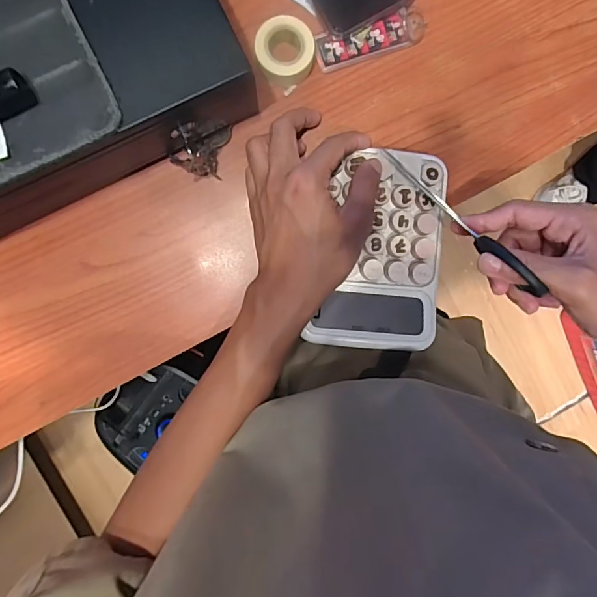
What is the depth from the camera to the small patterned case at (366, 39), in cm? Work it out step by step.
Edges: (316, 56), (424, 20)
Real size across the view ≈ 9.3 cm
Size in pixels = sqrt((424 - 316)^2 + (56 - 20)^2) = 114 px
Focal length ≈ 440 px
Depth = focal length * real size / size in pixels = 440 * 9.3 / 114 = 35.9 cm
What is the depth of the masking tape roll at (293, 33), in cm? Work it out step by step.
Edges: (285, 15), (285, 88)
Real size across the view ≈ 5.7 cm
Size in pixels = 88 - 15 = 73 px
Depth = focal length * real size / size in pixels = 440 * 5.7 / 73 = 34.4 cm
